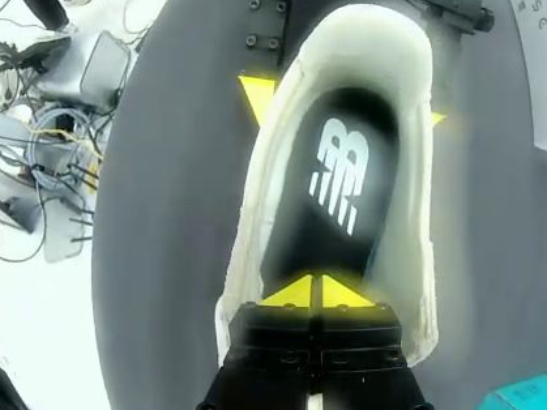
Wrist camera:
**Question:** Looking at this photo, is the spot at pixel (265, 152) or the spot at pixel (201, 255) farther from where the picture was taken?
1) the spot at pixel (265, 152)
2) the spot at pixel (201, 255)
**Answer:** 2)

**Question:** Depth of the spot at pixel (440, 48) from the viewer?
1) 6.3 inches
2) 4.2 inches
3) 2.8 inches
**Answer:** 2)

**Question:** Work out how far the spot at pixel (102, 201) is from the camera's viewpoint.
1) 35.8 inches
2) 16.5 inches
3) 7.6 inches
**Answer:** 3)

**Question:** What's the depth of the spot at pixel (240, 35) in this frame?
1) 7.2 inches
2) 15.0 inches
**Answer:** 1)

